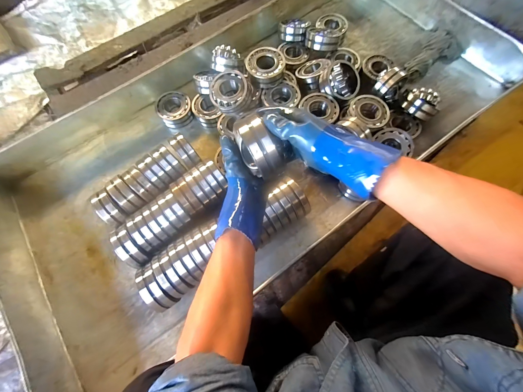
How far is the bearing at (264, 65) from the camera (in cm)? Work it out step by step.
Edge pixels: (264, 46), (264, 89)
Real span ≈ 13.0 cm
Span in pixels = 89 − 46 = 43 px
Focal length ≈ 220 px
Distance = focal length × real span ÷ span in pixels = 220 × 13.0 ÷ 43 = 66.5 cm
